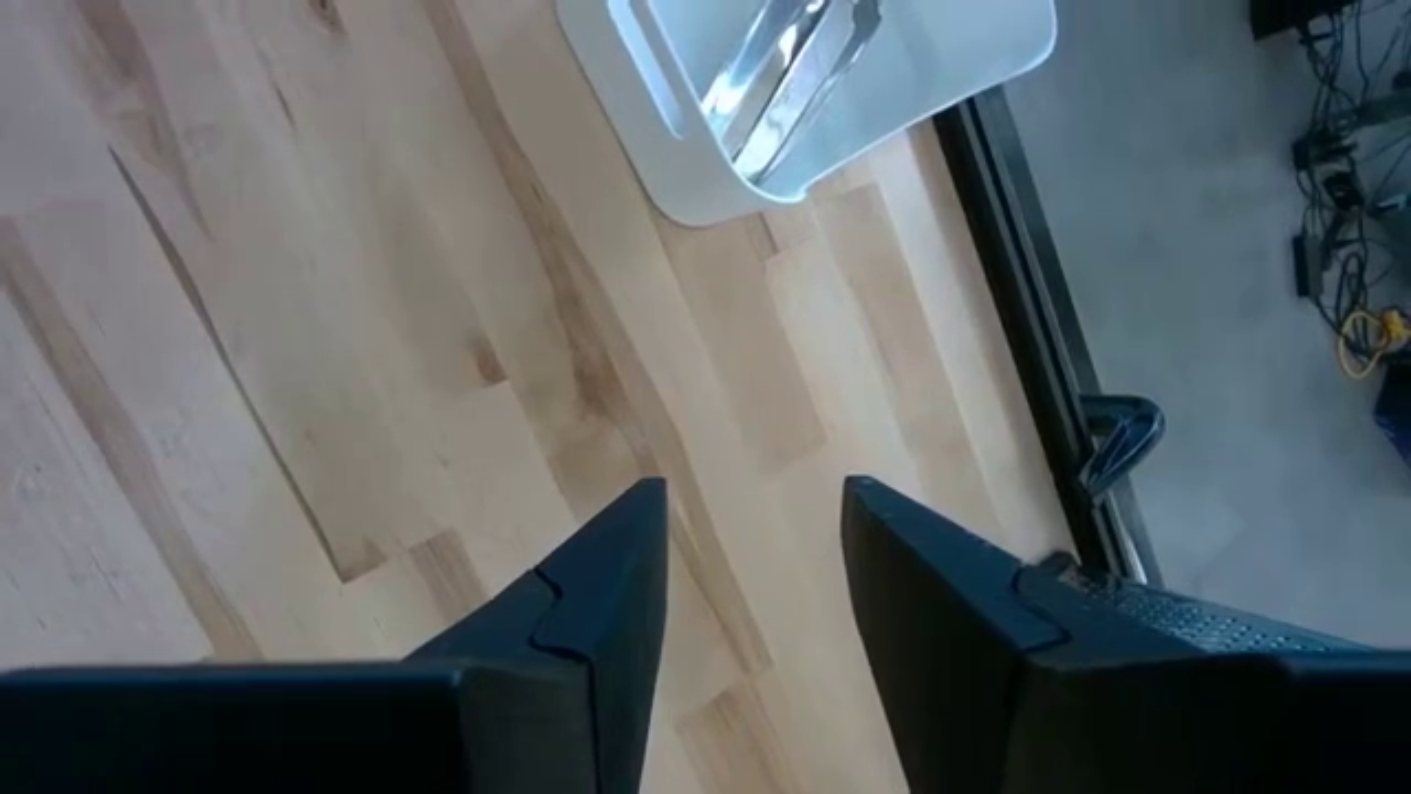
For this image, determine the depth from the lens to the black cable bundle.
About 89.5 inches.
